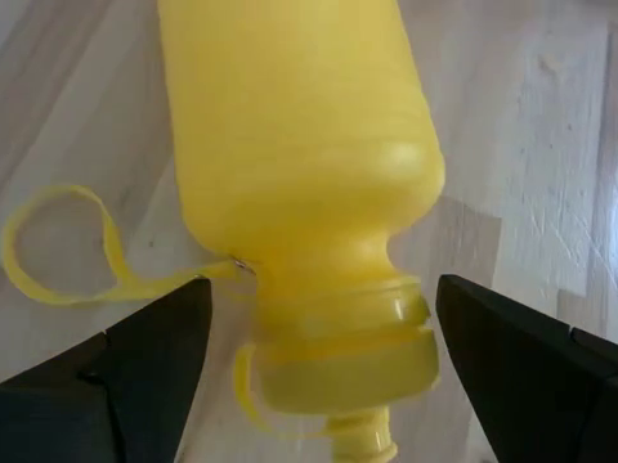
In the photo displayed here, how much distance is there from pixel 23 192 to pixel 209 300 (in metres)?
0.082

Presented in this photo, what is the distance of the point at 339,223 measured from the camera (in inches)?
3.83

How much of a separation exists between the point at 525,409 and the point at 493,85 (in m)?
0.163

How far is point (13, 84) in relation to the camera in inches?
5.61

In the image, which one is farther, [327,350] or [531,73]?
[531,73]

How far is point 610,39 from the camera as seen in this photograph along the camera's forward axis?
0.733ft

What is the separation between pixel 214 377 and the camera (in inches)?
5.35

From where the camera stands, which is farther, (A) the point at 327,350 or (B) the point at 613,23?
(B) the point at 613,23

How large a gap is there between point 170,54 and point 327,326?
0.274ft

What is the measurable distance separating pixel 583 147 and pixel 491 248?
0.251 feet

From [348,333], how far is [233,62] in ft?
0.231

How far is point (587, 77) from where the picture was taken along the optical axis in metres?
0.212

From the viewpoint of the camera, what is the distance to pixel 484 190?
0.180 m

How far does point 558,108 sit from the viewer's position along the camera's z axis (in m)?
0.202

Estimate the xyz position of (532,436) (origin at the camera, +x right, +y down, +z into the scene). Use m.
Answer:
(0.039, 0.036, 0.074)

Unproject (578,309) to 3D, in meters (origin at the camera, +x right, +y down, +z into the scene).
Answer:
(0.112, 0.032, 0.176)

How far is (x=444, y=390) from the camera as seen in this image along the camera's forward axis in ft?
0.505

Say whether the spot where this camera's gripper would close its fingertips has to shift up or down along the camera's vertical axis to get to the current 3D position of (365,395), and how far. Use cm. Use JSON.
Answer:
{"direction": "down", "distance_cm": 1.8}

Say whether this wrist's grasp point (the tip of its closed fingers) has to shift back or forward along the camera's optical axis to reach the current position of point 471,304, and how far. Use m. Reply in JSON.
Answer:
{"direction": "back", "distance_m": 0.018}

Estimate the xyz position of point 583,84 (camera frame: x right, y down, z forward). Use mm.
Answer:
(136, -73, 210)

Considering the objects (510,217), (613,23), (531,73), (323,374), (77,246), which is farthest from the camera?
(613,23)

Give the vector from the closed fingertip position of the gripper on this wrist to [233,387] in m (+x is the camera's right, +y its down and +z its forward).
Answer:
(-0.032, 0.033, 0.027)

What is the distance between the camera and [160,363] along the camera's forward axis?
7.4cm

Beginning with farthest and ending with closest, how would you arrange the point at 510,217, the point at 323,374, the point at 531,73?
the point at 531,73, the point at 510,217, the point at 323,374

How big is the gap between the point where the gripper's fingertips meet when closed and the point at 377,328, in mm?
18

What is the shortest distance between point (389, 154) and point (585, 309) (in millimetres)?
134

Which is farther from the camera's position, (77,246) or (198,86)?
(77,246)
